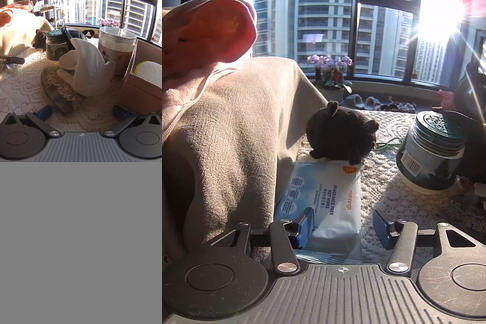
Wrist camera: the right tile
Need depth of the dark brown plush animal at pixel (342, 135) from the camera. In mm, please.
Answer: 215 millimeters.
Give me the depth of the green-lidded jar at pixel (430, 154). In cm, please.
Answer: 18.0 centimeters.
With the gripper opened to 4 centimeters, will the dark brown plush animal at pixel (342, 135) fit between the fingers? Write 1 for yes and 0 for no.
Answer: 0
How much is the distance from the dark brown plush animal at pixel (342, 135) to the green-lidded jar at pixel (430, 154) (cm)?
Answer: 10.1 centimeters.
